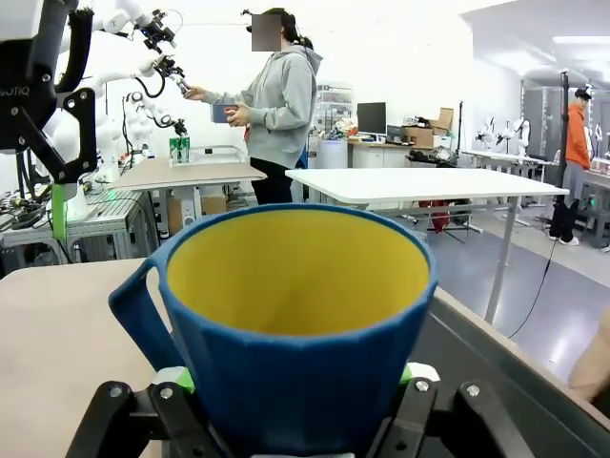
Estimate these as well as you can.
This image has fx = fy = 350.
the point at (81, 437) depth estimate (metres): 0.06
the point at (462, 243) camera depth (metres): 3.07
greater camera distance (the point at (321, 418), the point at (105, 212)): point at (105, 212)
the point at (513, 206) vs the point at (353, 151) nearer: point at (513, 206)
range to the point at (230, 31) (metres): 3.54
